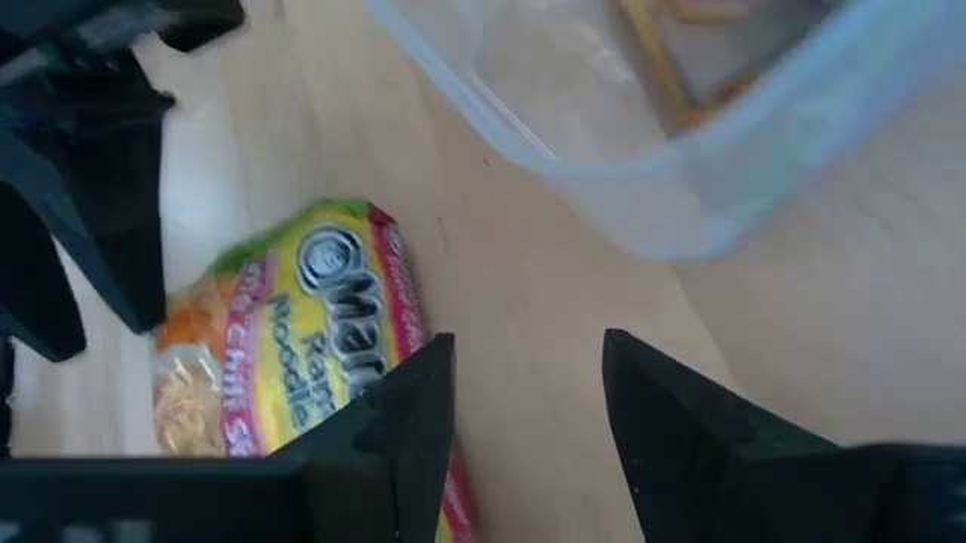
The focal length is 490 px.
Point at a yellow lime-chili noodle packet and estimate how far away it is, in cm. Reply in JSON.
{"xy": [290, 329], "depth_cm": 14.2}
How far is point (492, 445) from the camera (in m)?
0.146
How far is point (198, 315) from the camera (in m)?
0.160
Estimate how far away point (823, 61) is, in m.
0.129
